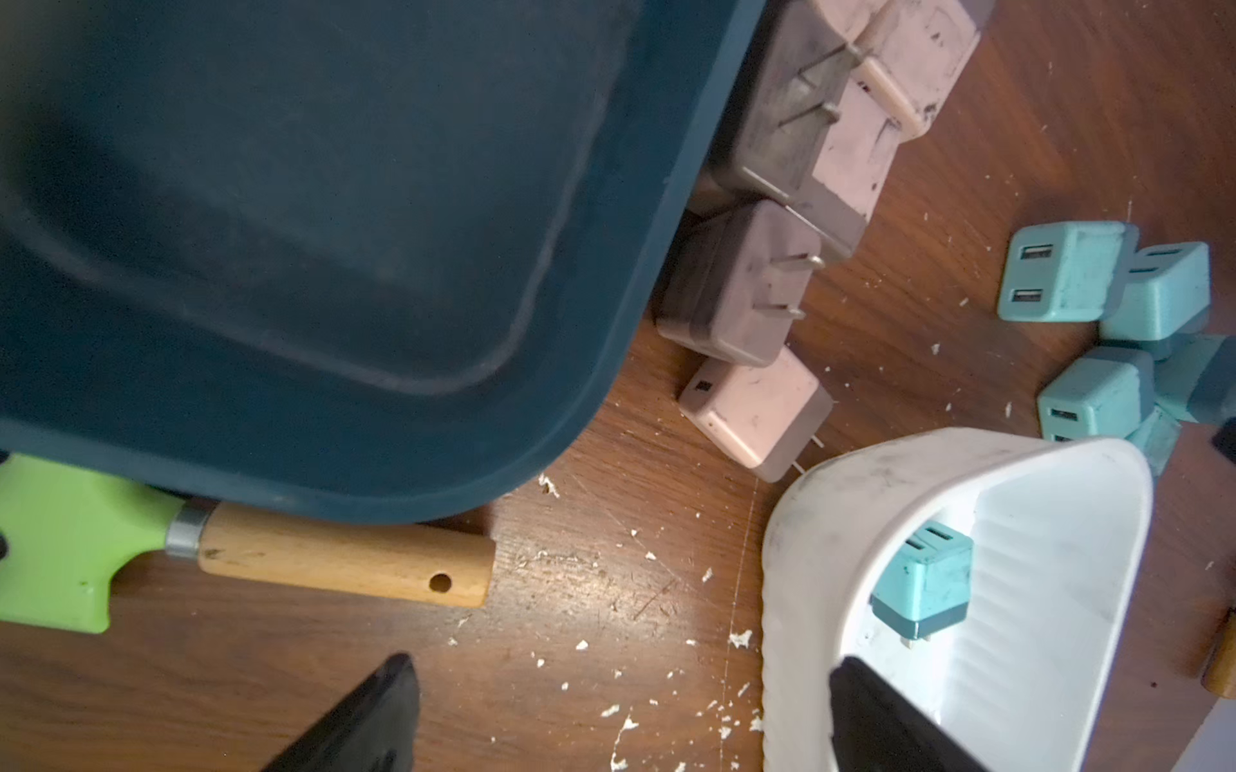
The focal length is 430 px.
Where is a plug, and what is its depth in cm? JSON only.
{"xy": [920, 599], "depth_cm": 21.1}
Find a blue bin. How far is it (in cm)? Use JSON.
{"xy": [341, 213], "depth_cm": 12.6}
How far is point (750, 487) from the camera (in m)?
0.200
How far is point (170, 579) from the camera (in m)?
0.135
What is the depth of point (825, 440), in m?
0.208
